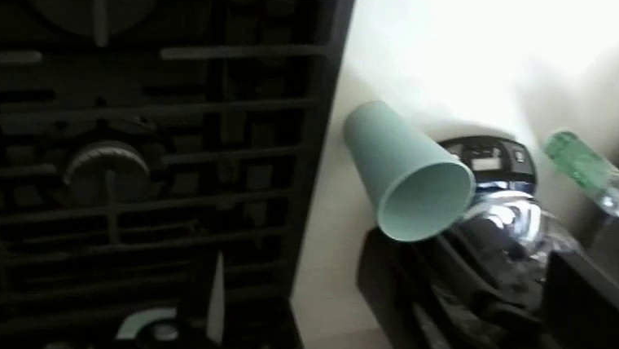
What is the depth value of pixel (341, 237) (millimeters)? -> Roughly 643 millimeters from the viewpoint.
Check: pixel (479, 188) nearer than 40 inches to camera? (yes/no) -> Yes.
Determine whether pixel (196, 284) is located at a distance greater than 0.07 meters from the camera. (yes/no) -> Yes.
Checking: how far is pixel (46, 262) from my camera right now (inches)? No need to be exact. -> 21 inches from the camera.
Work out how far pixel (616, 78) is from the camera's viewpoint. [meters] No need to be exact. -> Roughly 0.64 meters.
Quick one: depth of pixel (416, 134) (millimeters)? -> 506 millimeters.
